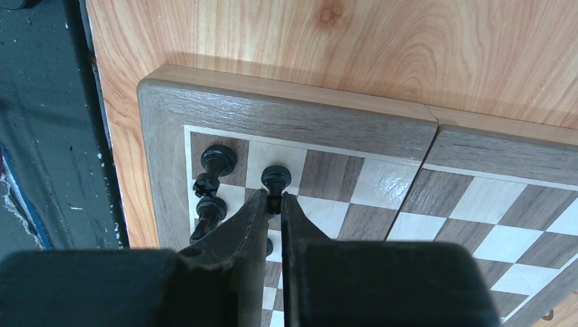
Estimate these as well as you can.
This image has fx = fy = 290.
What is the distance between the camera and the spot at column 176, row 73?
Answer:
Roughly 5.6 inches
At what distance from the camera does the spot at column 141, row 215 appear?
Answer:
Roughly 8.6 inches
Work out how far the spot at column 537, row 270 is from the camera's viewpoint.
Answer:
Roughly 7.5 inches
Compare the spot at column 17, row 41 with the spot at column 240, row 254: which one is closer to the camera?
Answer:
The spot at column 240, row 254
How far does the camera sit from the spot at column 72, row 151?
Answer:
Roughly 7.4 inches
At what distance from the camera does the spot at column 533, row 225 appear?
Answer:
Roughly 6.6 inches
